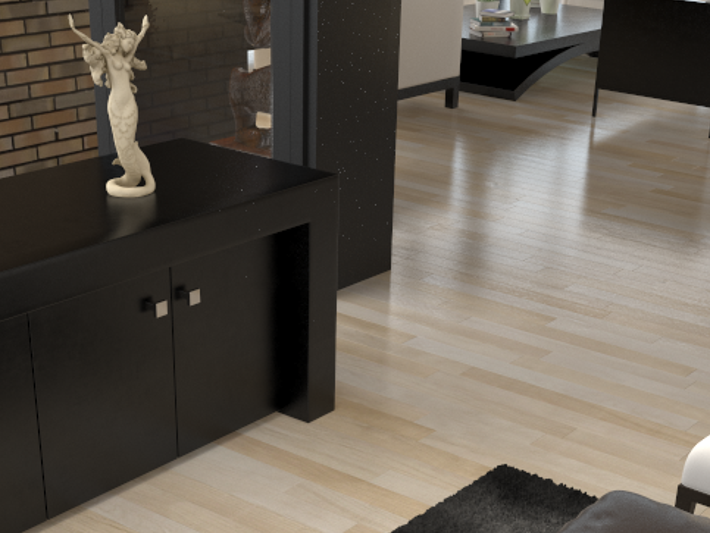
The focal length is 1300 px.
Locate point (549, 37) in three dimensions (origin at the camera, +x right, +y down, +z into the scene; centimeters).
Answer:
(129, -150, 891)

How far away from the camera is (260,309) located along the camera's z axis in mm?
3769

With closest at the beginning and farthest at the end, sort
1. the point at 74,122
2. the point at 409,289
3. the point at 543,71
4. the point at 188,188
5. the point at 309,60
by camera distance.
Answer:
the point at 188,188 → the point at 74,122 → the point at 309,60 → the point at 409,289 → the point at 543,71

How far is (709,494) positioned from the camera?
289cm

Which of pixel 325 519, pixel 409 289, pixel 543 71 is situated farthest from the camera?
pixel 543 71

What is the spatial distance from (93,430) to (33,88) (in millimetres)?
1093

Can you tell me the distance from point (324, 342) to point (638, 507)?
1.56 metres

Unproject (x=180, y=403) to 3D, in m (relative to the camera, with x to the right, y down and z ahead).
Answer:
(-0.48, 0.38, 3.57)

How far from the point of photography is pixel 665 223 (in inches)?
240

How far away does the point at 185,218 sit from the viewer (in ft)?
10.9

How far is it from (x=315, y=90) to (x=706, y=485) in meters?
2.34

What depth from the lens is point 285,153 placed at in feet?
15.8

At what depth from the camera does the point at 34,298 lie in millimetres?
2985

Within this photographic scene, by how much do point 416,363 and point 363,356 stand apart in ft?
0.61

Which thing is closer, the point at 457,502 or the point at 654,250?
the point at 457,502

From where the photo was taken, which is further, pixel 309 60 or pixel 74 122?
pixel 309 60

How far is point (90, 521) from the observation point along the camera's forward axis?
10.9ft

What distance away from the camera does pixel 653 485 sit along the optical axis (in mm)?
3594

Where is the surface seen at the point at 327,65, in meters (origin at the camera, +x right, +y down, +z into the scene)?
(-0.09, -0.70, 4.75)

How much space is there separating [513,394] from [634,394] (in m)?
0.40

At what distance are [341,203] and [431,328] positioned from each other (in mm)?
615

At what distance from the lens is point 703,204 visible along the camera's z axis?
643 cm

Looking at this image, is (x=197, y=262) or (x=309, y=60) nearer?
(x=197, y=262)
